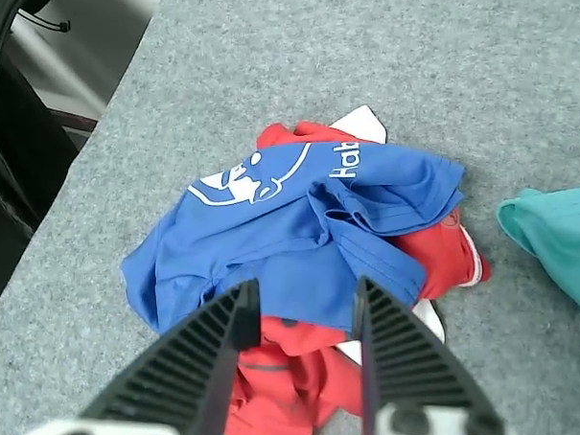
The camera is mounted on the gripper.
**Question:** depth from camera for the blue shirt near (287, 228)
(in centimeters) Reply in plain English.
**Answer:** Close to 30.1 cm.

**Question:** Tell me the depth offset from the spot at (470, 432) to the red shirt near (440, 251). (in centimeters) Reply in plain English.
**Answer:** 20.9 cm behind.

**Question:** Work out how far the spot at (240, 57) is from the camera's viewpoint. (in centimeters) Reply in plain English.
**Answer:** The camera is 44.7 cm from the spot at (240, 57).

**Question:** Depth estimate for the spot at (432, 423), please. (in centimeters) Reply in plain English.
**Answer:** I'd say 7.4 cm.

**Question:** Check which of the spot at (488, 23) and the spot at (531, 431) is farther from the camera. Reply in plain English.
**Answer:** The spot at (488, 23), by depth.

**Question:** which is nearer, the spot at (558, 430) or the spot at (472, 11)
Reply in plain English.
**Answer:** The spot at (558, 430) is closer to the camera.

